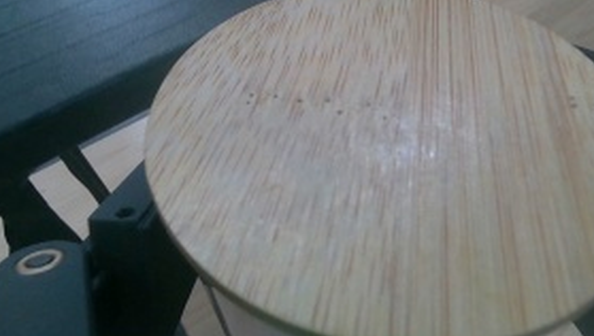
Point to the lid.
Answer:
[399, 160]

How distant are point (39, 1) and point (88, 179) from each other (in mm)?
171

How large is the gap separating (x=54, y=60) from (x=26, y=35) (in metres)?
0.04

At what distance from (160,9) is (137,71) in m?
0.04

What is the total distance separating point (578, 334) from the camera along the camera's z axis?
0.861 ft

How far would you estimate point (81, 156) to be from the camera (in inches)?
13.98

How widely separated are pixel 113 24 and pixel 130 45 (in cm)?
2.6

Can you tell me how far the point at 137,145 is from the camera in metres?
0.50

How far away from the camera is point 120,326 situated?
0.08m

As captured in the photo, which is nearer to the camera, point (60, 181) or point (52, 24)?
point (52, 24)

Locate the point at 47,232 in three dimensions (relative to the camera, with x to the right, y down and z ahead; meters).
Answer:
(-0.081, 0.021, 0.158)

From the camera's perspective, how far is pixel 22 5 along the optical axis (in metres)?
0.22

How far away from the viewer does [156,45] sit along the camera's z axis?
0.504 ft

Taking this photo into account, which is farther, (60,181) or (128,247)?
(60,181)

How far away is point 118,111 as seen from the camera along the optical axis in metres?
0.15

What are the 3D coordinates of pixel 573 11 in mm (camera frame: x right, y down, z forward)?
(324, -183, 509)

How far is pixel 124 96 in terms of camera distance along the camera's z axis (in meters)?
0.15
